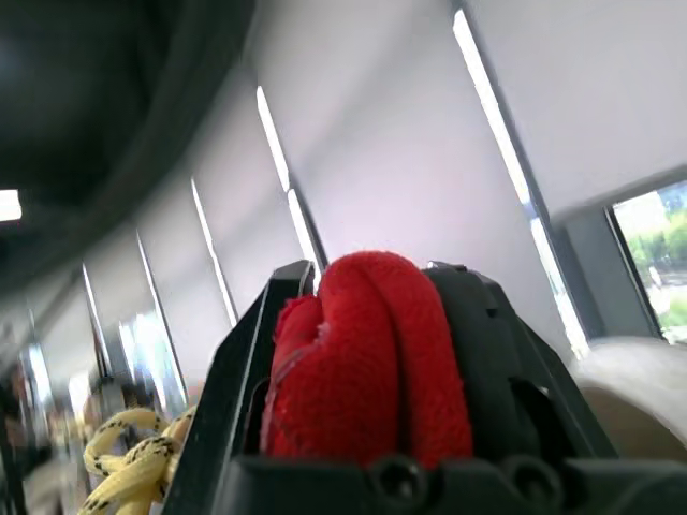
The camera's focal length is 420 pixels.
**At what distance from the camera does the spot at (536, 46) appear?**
Looks like 107.2 centimeters.

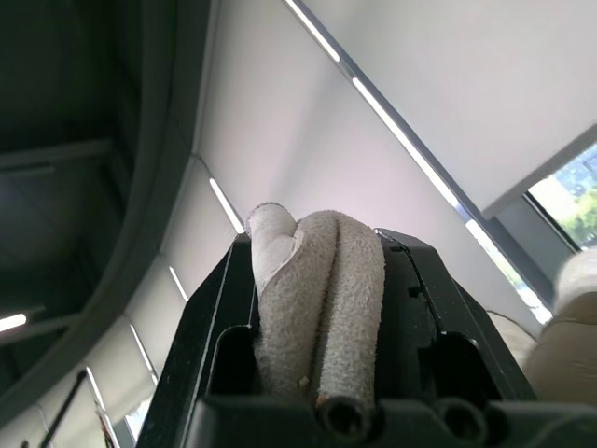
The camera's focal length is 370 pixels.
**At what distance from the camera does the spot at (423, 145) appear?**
Looks like 103.7 centimeters.

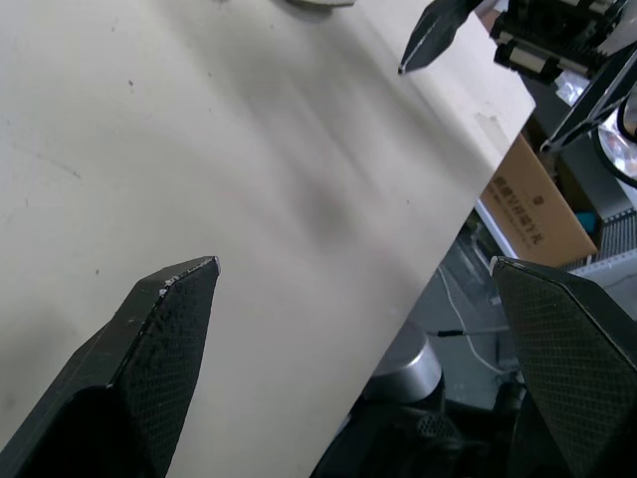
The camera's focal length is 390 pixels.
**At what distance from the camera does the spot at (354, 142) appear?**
Looks like 25.1 centimeters.

